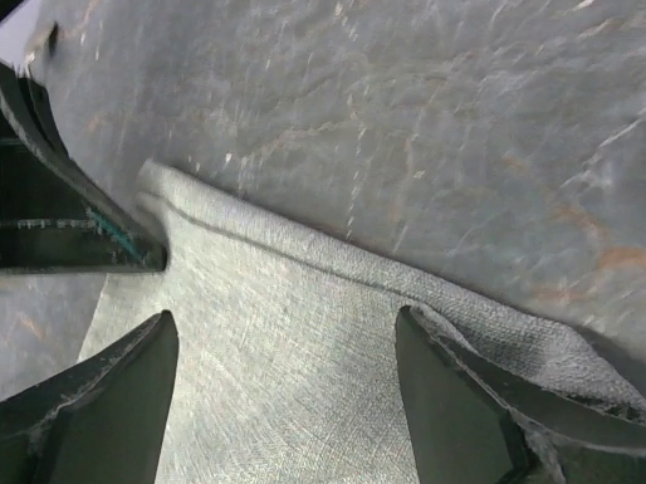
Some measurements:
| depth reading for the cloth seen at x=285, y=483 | 7 inches |
